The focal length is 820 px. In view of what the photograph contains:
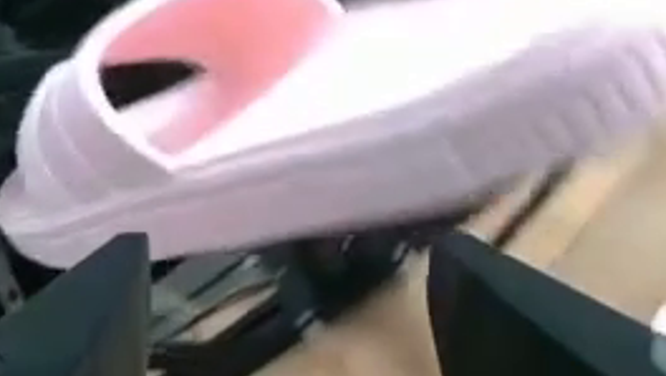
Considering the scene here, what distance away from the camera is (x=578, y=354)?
0.076 meters

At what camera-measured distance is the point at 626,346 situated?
7.8 centimetres

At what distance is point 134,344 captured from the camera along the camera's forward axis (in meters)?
0.093

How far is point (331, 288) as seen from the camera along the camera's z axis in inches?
31.06

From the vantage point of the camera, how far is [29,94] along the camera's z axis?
29.0 centimetres

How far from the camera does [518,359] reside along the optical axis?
8.6 centimetres

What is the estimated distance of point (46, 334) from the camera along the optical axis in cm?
7.4

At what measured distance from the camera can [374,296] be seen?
78.0 centimetres

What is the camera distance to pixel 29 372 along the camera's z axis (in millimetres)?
67
